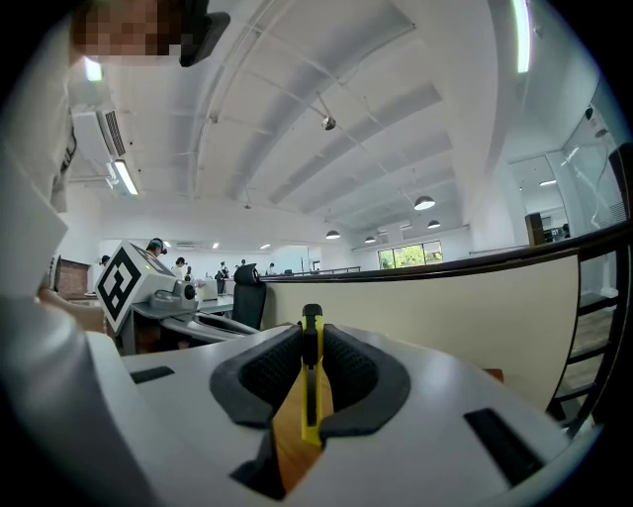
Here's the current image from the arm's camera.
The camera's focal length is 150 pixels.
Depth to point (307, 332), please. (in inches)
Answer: 4.1
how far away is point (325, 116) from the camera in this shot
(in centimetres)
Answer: 167.3
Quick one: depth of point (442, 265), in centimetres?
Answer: 39.7
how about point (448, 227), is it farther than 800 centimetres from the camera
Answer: no
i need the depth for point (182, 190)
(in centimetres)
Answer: 299.1
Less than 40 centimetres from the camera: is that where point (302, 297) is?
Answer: no
